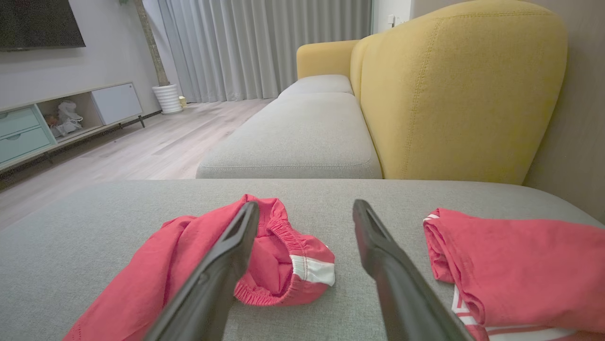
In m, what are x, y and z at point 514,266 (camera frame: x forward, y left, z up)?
(0.227, -0.214, -0.078)

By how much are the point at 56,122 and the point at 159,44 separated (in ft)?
6.676

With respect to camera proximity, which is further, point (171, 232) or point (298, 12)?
point (298, 12)

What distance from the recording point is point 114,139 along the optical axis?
7.684 feet

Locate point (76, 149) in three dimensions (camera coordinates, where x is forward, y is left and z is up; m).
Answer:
(2.155, 2.177, 0.383)

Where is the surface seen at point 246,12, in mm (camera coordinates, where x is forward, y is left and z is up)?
(3206, 784, 2488)

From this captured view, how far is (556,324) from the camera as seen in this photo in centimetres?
17.6

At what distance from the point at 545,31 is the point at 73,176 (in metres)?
2.400

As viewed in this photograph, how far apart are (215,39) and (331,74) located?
2.055 meters

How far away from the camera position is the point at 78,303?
10.23 inches

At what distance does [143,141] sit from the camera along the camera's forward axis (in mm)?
2164

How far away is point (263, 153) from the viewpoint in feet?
2.252

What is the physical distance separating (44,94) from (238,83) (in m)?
2.341

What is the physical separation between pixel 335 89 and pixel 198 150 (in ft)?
3.762

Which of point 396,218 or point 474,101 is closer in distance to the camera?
point 396,218

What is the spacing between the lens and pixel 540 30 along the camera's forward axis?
38.8 centimetres

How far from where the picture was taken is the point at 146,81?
10.009 ft

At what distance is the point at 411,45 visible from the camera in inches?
19.78

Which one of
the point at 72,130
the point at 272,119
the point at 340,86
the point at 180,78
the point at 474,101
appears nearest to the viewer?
the point at 474,101

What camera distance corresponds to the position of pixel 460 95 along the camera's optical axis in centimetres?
45.1

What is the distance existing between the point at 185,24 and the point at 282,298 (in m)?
4.419

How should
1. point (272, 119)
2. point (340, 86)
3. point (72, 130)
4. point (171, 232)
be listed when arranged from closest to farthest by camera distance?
point (171, 232) → point (272, 119) → point (340, 86) → point (72, 130)

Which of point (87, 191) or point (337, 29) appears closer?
point (87, 191)
